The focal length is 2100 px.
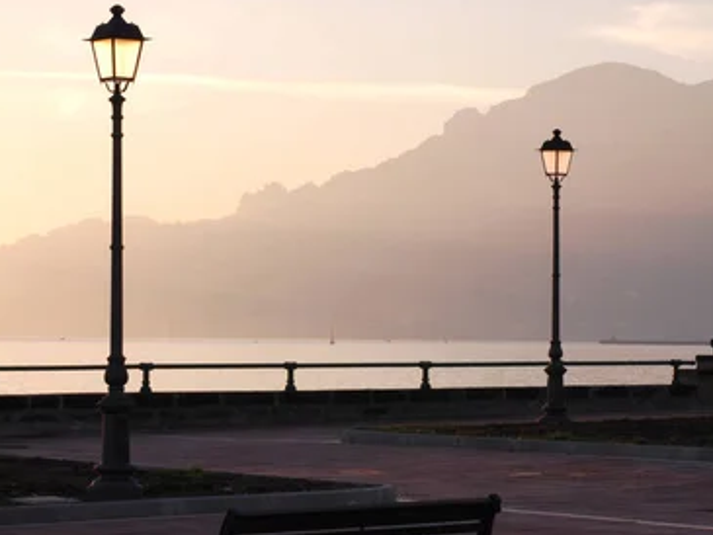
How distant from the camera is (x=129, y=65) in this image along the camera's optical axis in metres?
22.8

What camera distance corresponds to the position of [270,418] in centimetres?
4207

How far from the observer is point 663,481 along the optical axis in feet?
85.7

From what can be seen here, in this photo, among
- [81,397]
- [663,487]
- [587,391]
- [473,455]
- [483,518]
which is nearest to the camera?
[483,518]

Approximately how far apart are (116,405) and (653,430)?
14.0 metres

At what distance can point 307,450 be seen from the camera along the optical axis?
32837 millimetres

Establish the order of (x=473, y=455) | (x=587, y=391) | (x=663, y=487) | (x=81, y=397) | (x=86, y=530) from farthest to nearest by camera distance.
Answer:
1. (x=587, y=391)
2. (x=81, y=397)
3. (x=473, y=455)
4. (x=663, y=487)
5. (x=86, y=530)

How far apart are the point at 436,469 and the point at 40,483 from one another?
6.56 m

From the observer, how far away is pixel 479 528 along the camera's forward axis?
1373 cm

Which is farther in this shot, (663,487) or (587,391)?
(587,391)

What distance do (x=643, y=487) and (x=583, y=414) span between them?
19.9 meters

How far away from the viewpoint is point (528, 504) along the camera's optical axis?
74.5 ft

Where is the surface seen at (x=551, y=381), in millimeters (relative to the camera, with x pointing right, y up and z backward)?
(3452, -2020, -37202)

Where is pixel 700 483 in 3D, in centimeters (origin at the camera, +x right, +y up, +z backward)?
(419, -263, -2569)

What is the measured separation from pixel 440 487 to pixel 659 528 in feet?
18.6

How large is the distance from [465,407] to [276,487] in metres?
21.6

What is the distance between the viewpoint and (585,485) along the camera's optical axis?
25518mm

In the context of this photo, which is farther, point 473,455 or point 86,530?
point 473,455

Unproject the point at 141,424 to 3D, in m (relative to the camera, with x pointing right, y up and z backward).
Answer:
(-4.11, -3.01, -40.04)

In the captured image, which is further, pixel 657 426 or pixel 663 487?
pixel 657 426

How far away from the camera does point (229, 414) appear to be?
41.7 meters

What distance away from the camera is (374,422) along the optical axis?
4258cm

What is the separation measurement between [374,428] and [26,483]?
14.9 metres
